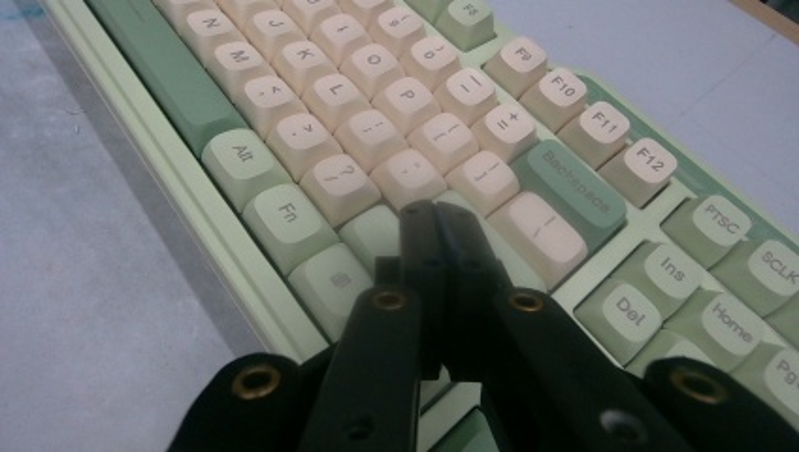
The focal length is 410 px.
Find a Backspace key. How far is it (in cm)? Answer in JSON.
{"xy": [570, 189], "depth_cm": 12.4}
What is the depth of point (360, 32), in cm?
14.6
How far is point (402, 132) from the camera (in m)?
0.133
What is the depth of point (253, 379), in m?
0.061
